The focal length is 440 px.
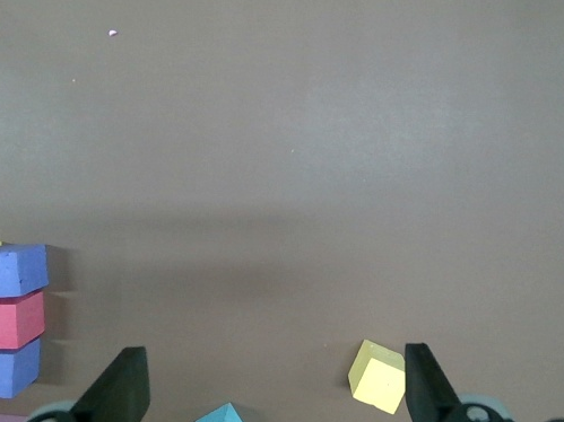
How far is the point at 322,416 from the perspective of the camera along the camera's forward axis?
2.100 ft

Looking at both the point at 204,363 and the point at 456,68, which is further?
the point at 204,363

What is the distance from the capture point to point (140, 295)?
63.6 centimetres

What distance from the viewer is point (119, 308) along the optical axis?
0.64 metres

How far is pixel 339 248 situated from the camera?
61.2 centimetres

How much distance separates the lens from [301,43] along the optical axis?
585 millimetres

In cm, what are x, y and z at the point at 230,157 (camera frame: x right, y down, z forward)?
(-7.1, -7.5, 60.8)

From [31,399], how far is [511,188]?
29.55 inches

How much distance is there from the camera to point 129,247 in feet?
2.07

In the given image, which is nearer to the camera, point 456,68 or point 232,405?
point 456,68

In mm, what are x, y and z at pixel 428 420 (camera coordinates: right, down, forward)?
(41, 58, 121)

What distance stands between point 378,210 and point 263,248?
0.551 feet

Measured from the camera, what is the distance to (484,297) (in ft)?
2.00

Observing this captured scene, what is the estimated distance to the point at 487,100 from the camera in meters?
0.58

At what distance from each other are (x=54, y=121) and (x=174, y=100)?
170 millimetres

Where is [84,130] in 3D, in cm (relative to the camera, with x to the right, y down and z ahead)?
(-27.4, -11.3, 61.5)

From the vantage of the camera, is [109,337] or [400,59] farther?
[109,337]

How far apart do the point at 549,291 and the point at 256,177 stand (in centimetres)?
44.6

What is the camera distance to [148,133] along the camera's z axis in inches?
24.04

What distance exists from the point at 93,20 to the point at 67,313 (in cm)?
41.2

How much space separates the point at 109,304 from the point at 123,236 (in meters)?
0.10
